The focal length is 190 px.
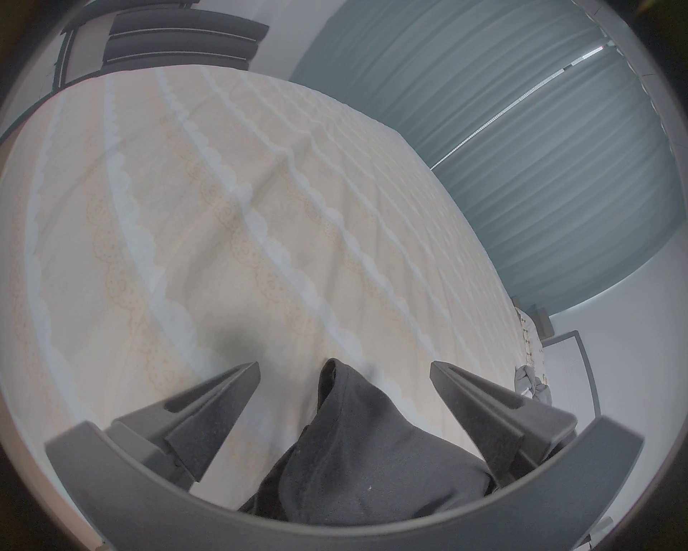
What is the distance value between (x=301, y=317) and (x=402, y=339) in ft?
0.345

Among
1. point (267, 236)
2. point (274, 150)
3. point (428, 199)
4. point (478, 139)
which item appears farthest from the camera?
point (478, 139)

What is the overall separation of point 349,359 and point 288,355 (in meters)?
0.046

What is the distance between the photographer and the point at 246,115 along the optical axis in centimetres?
17.1

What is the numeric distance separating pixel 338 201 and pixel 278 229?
91mm

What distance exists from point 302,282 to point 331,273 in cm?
2.9

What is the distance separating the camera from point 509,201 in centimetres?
102.3

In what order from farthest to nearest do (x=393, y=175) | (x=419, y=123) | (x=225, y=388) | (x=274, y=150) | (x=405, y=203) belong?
(x=419, y=123), (x=393, y=175), (x=405, y=203), (x=274, y=150), (x=225, y=388)

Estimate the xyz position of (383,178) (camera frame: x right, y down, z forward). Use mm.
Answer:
(77, -184, 325)

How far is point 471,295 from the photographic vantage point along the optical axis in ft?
1.206

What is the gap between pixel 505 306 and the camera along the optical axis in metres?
0.727

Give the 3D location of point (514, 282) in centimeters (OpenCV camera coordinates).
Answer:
(148.9, 5.3, 125.9)

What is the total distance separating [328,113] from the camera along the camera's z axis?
34.6 cm

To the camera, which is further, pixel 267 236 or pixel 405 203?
pixel 405 203

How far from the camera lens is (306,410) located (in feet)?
0.309

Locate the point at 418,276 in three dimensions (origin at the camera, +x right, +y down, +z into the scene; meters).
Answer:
(0.102, 0.000, 0.242)

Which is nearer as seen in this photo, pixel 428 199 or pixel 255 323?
pixel 255 323

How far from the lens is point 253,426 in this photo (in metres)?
0.075

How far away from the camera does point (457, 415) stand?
6.1 centimetres

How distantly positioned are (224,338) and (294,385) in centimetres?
4.8

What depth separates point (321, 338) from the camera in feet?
0.402

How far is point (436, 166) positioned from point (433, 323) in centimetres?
143.7

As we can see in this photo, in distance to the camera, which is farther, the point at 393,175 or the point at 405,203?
the point at 393,175
